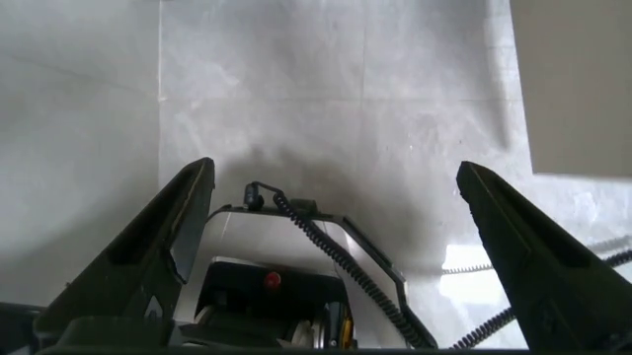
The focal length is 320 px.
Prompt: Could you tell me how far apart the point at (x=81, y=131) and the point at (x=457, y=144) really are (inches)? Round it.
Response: Roughly 33 in.

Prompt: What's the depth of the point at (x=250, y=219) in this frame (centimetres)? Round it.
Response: Its depth is about 60 cm.

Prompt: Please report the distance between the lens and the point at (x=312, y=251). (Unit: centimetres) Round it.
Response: Close to 56 cm.

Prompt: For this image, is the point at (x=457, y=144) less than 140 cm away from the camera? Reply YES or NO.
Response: YES

